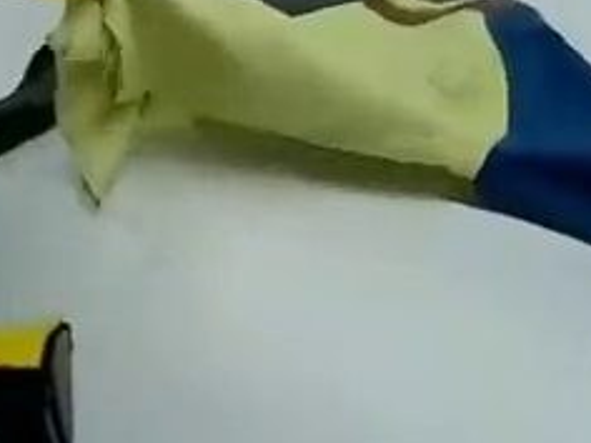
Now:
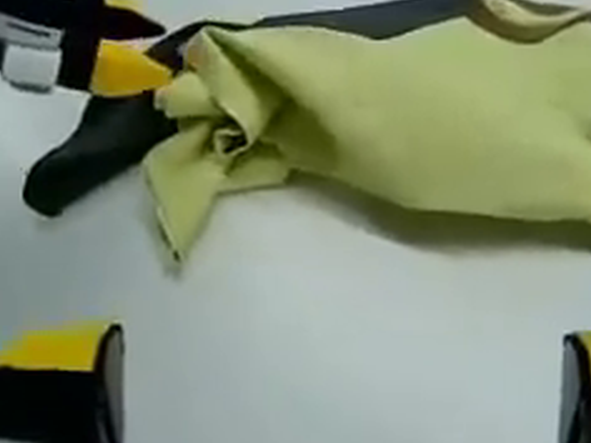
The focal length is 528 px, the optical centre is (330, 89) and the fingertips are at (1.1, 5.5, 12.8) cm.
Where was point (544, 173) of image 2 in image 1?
[414, 130]
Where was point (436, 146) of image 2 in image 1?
[323, 103]
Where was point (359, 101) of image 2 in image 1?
[253, 61]
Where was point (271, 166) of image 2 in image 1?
[182, 117]
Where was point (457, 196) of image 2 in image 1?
[337, 143]
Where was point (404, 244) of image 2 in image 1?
[288, 181]
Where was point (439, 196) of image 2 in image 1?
[322, 143]
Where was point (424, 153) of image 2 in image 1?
[311, 108]
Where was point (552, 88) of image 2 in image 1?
[429, 63]
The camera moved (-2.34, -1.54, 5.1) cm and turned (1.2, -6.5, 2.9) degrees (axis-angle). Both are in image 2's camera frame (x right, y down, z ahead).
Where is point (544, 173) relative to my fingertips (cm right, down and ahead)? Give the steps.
Match in image 1: (414, 130)
Lens distortion: too large to triangulate
Depth: about 23.6 cm
Right of the camera: about 10.2 cm
Down from the camera: about 4.0 cm
From the fingertips = (right, down, depth) - fingertips = (10.2, 4.0, 23.6) - (1.1, 5.5, 12.8) = (9.1, -1.5, 10.8) cm
Between the fingers? no
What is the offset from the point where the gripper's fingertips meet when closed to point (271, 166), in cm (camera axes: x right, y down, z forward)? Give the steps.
Match in image 1: (182, 117)
Lens distortion: small
With the camera's turn undone = (182, 117) rotated by (-1.2, 6.5, -2.9) degrees = (247, 133)
Shift in y = 133 - 166 = -33 px
Pixels from centre = 133 - 89 = 44 px
Depth = (focal length * move down - pixels from centre * move ahead) / shift = (528 * (-1.54) - 44 * 5.1) / (-33) = (-813.12 - 224.4) / (-33) = -1037.52 / (-33) = 31.4 cm
Right of the camera = (x - centre x) * depth / focal length = (271 - 330) * 31.4 / 528 = -3.5 cm
Down from the camera = (y - centre y) * depth / focal length = (166 - 89) * 31.4 / 528 = 4.6 cm
From the fingertips = (right, down, depth) - fingertips = (-3.5, 4.6, 31.4) - (1.1, 5.5, 12.8) = (-4.6, -0.9, 18.6) cm
Between the fingers? no
